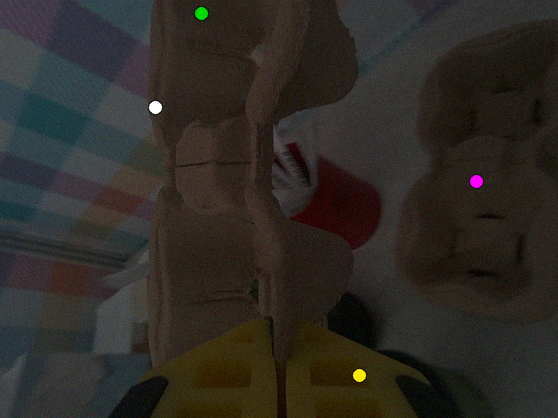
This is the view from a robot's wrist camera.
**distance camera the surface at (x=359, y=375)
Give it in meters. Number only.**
0.067

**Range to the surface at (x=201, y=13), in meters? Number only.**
0.129

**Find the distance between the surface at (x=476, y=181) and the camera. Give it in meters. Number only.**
0.245

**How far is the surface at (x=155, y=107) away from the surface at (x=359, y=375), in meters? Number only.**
0.123

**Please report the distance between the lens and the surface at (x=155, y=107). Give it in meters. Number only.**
0.139

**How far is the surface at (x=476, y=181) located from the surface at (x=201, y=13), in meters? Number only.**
0.215

